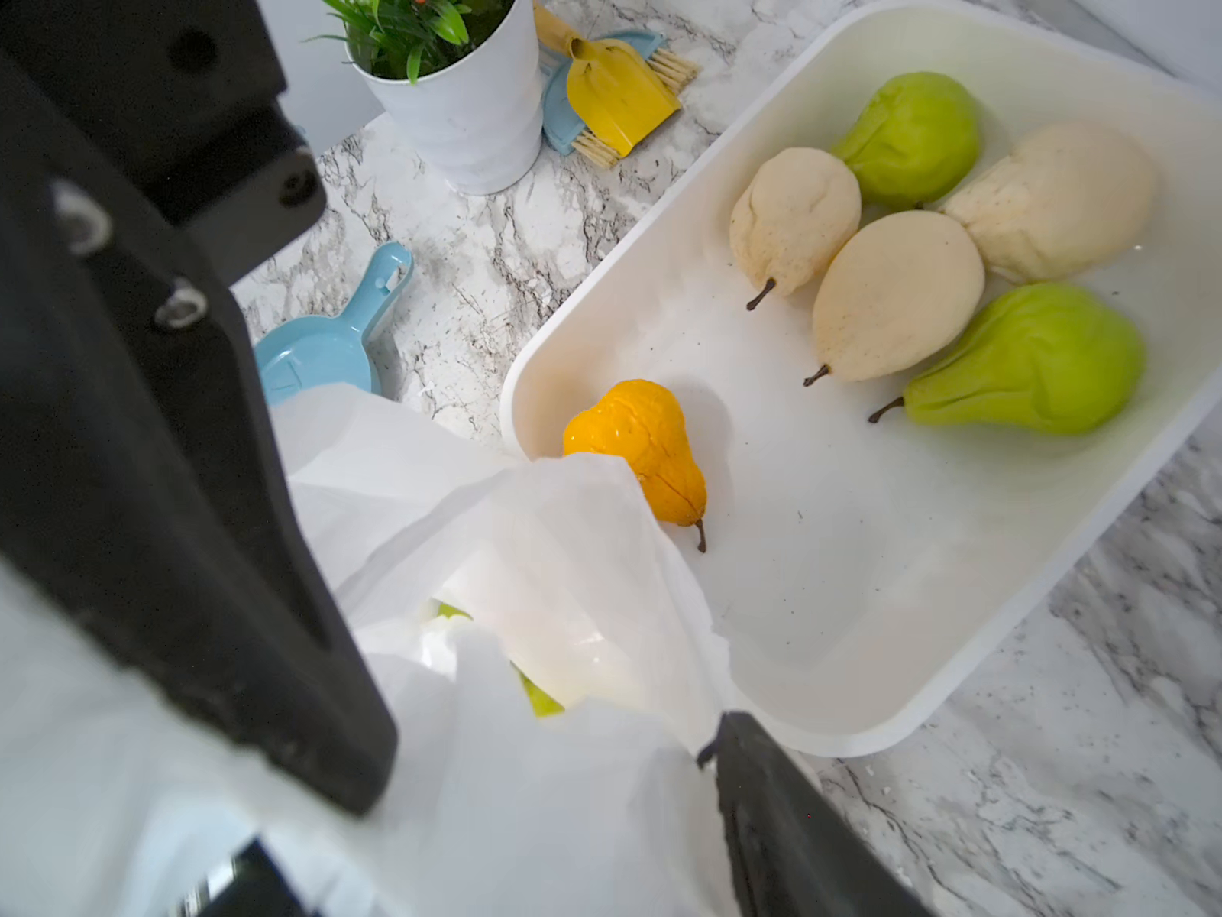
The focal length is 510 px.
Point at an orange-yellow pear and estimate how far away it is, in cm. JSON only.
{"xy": [641, 445], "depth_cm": 27.4}
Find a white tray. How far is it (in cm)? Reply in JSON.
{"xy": [878, 636], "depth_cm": 27.6}
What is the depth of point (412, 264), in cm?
38.9
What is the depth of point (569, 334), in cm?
30.3
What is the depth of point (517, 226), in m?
0.413
